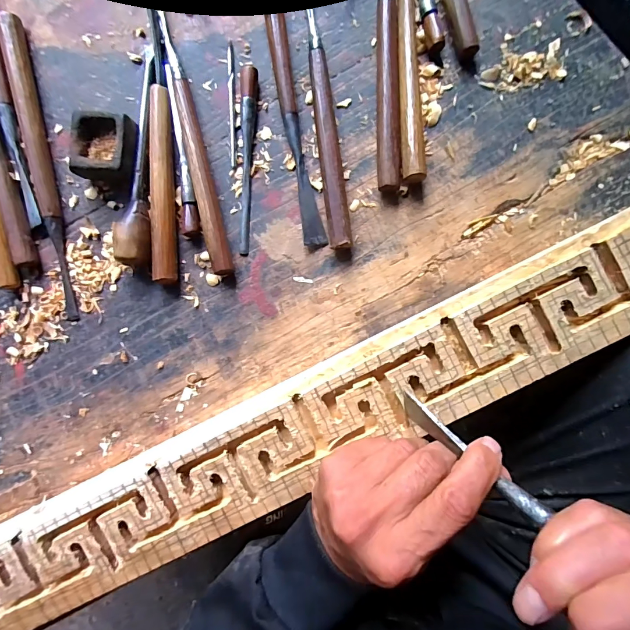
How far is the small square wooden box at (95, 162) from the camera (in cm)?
30.2
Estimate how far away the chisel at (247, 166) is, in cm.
30.9
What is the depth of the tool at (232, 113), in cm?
31.1
